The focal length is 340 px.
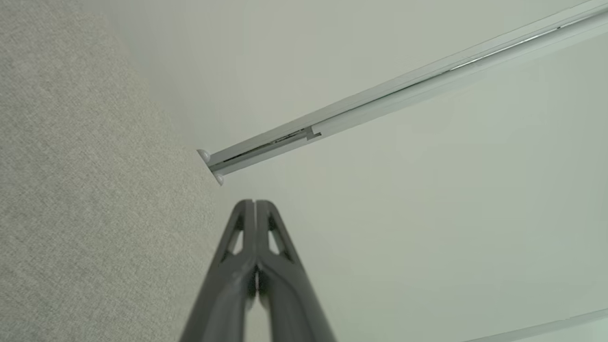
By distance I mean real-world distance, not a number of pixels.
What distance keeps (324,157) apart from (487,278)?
0.702 m

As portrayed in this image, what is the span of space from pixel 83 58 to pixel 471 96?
2.479 feet

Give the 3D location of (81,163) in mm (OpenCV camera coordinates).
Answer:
(-156, -6, 218)

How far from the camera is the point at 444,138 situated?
83.0 centimetres

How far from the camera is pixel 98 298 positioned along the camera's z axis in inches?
7.46

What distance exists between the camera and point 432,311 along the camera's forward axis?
1179 millimetres

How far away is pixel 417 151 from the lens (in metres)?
0.843

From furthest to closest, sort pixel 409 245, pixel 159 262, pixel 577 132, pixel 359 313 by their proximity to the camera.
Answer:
1. pixel 359 313
2. pixel 409 245
3. pixel 577 132
4. pixel 159 262

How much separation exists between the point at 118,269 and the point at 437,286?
1.103 meters

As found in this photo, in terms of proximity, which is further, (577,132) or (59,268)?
(577,132)

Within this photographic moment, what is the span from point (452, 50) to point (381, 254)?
1.902ft

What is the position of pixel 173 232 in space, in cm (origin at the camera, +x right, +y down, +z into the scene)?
(-11.8, 5.7, 29.4)

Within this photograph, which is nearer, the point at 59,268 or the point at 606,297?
the point at 59,268

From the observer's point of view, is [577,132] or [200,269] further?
[577,132]

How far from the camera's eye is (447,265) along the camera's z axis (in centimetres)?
106.4

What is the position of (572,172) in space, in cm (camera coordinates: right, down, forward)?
(67.9, 0.5, 90.8)

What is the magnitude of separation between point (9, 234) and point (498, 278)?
4.151ft

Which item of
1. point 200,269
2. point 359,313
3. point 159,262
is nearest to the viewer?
point 159,262

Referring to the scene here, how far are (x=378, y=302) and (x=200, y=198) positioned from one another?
0.942m

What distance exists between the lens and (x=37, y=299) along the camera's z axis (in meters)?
0.154

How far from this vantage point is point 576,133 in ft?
2.776

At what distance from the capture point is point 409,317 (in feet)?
3.908

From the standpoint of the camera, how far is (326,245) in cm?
99.0
